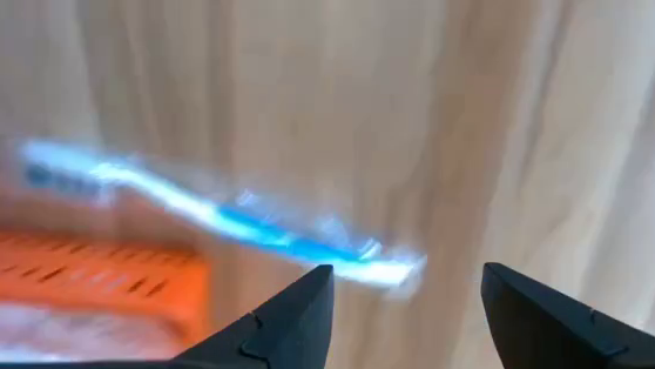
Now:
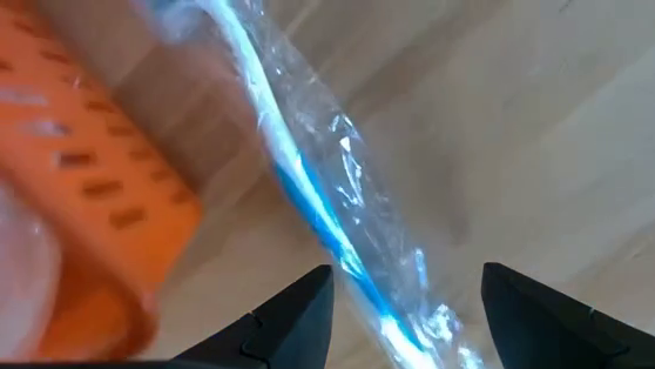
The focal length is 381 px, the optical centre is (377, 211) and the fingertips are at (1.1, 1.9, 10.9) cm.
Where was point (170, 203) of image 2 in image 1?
[179, 269]
